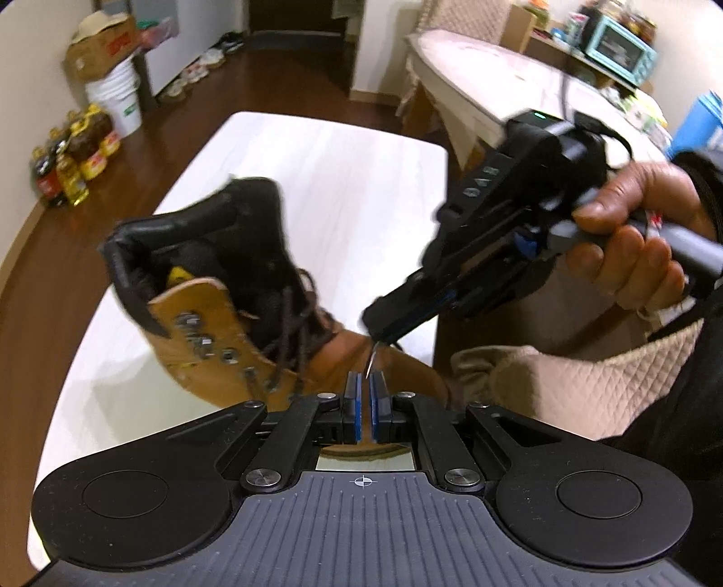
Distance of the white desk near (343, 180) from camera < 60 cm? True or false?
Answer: true
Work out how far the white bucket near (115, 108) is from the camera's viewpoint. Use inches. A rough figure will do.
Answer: around 50 in
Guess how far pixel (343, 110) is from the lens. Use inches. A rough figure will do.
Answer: around 67 in
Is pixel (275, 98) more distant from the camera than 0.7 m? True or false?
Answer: true
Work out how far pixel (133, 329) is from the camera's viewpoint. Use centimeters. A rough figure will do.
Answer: around 30 cm
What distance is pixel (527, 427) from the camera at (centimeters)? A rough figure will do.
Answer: around 8 cm
